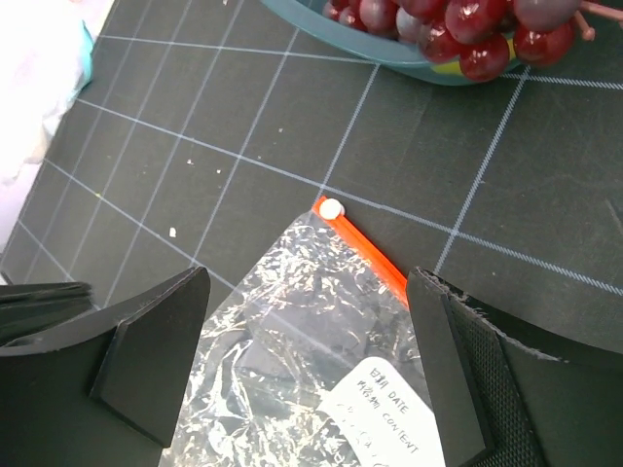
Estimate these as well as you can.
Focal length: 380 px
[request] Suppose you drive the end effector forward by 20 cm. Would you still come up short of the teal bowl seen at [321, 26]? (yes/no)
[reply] No
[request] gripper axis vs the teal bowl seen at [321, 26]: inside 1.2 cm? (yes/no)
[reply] No
